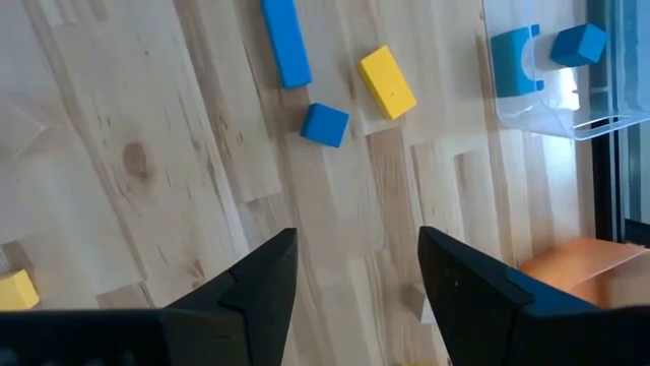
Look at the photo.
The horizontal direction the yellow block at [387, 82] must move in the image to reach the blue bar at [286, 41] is left.
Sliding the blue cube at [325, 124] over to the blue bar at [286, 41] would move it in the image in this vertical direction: up.
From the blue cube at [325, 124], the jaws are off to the right as seen in the photo.
